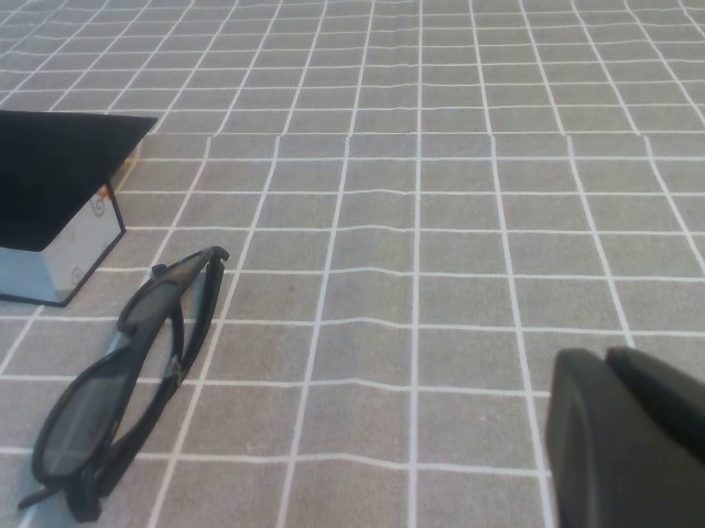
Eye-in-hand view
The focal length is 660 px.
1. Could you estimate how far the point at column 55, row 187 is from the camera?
35.6 cm.
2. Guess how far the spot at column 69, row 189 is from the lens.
35.4 cm.
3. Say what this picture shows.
It shows folded black glasses and a partly visible black-topped box-like object on a grey surface with a white grid, with a dark blurry shape at the lower right.
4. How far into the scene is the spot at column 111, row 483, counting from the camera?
25.2 cm.
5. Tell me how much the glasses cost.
The photo can't show what the glasses cost, so I can't tell.
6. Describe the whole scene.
A pair of folded black glasses rests on a grey surface covered with a grid of white lines. Behind them at the left edge is part of a box-like object with a black top and a pale, patterned side. A blurry dark shape, likely part of the gripper, fills the lower right corner.
